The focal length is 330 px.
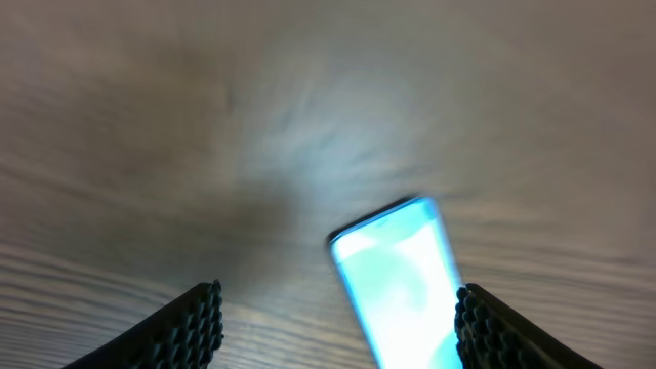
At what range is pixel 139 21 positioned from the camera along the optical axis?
18.2 cm

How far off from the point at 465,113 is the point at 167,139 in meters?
0.196

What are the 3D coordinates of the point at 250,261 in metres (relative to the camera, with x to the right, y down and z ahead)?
(-0.049, 0.048, 0.208)

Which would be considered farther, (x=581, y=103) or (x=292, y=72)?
(x=581, y=103)

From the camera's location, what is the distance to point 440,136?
232 millimetres

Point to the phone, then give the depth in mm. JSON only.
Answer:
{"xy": [403, 292], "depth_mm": 225}

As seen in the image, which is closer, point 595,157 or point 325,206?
point 325,206

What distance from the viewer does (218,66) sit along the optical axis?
19.4 centimetres

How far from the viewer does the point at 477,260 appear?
0.248 metres

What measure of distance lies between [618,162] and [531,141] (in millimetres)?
91

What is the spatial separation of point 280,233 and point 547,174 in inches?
8.25

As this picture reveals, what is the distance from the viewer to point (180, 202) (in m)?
0.195

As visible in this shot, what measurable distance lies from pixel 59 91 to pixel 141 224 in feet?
0.271

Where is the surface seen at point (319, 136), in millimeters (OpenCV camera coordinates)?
(-6, -31, 211)

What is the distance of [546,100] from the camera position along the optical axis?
25.1 centimetres

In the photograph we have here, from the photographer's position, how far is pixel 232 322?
0.209 m

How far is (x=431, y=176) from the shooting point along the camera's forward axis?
0.233 metres

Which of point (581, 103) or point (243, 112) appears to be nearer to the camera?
point (243, 112)
